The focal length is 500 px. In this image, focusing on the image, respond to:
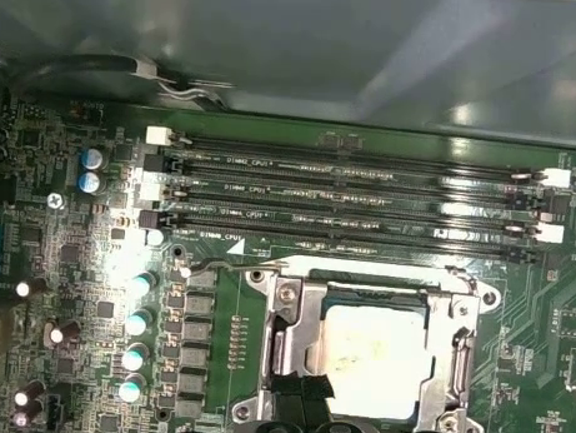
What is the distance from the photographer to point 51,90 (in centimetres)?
18.2

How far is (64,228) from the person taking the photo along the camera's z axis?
19.5cm

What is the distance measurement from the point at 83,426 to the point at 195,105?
138 mm

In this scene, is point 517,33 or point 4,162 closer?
point 517,33

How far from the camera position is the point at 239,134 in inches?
7.72

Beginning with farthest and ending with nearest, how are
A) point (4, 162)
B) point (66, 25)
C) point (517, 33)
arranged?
point (4, 162), point (66, 25), point (517, 33)

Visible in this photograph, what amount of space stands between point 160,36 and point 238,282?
0.106 m

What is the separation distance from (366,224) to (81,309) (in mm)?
120

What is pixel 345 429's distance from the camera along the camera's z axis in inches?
4.55

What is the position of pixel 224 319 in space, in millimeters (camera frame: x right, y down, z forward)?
(-26, 42, 200)

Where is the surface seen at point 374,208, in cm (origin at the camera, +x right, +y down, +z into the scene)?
(3.4, -0.3, 19.9)

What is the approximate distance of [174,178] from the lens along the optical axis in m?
0.188

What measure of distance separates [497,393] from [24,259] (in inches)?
7.92

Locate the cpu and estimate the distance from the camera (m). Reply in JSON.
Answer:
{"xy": [372, 352], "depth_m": 0.195}

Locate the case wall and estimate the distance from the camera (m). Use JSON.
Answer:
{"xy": [284, 24], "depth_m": 0.103}

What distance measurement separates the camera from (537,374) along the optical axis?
0.208 m

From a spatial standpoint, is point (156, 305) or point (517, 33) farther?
point (156, 305)

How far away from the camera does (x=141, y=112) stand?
194 mm

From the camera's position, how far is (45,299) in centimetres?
19.6
